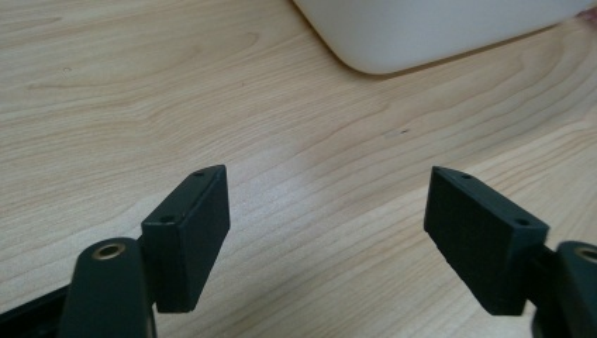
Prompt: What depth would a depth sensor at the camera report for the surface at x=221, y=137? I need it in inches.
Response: 6.8 in

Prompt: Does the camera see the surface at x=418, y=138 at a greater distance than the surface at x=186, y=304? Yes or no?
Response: yes

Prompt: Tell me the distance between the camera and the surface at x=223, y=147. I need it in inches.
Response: 6.6 in

